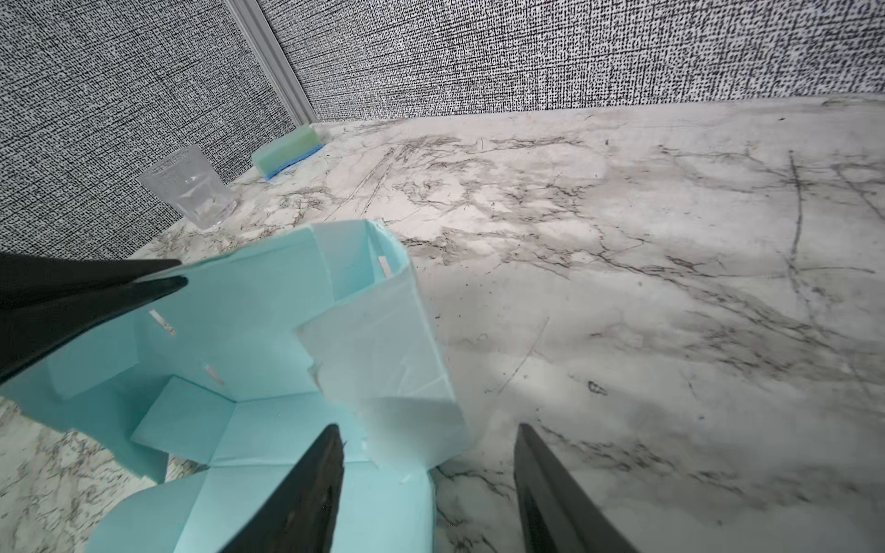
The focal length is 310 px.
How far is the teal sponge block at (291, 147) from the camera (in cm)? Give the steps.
Physical size ≈ 11.0 cm
Edges: (256, 167), (317, 133)
Apparent size = sqrt((317 - 256)^2 + (167 - 133)^2) = 70 px
Distance = focal length * physical size / apparent size = 310 * 11.0 / 70 = 48.7 cm
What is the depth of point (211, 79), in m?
0.59
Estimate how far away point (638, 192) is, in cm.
22.8
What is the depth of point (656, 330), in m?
0.16
